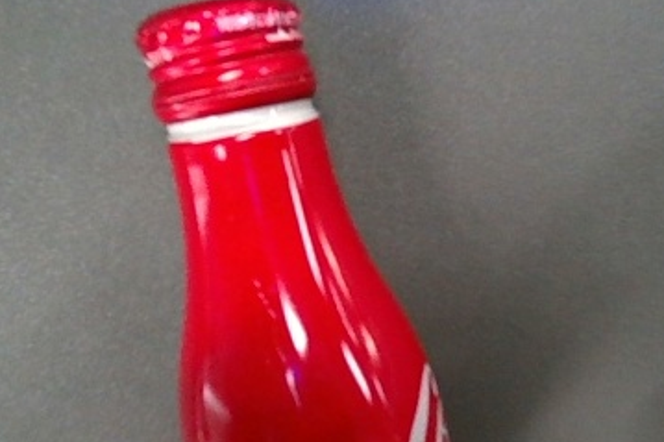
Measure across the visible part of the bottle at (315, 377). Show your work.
Real span ≈ 4.8 cm
Edges: (181, 399), (426, 359)
Span in the image = sqrt((426 - 181)^2 + (399 - 359)^2) = 248 px
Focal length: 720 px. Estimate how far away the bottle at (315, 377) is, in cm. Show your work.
Depth = focal length * real span / span in the image = 720 * 4.8 / 248 = 13.9 cm
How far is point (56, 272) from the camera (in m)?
0.15
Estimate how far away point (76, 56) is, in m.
0.14
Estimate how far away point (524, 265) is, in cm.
15.6
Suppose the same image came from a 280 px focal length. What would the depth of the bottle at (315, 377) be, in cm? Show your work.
Depth = focal length * real span / span in the image = 280 * 4.8 / 248 = 5.4 cm
